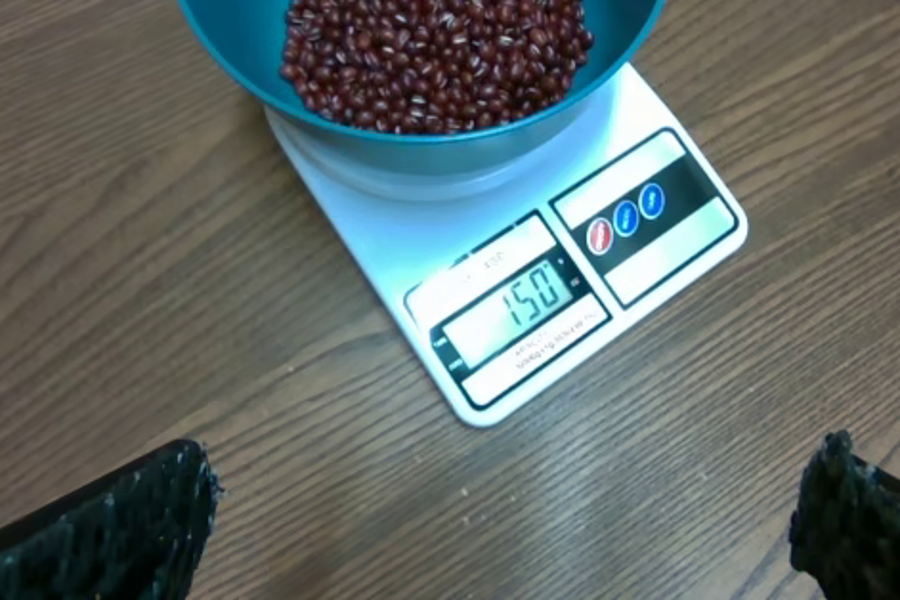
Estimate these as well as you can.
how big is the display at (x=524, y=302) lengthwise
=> 51 mm
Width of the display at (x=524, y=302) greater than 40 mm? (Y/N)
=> N
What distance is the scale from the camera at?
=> 257 mm
